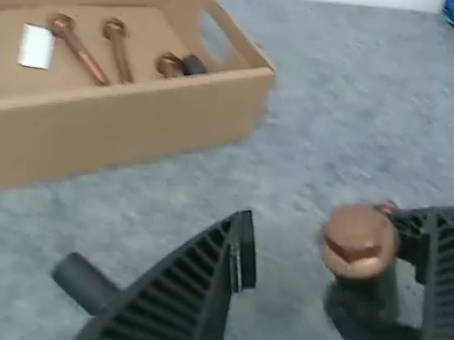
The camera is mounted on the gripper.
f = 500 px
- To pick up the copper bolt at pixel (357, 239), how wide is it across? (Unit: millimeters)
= 21
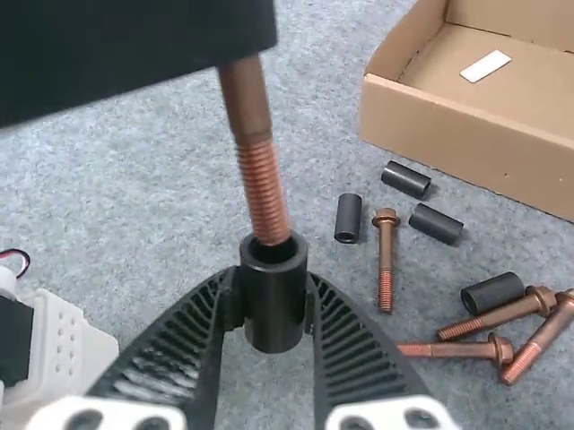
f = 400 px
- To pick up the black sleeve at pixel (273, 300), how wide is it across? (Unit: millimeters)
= 20
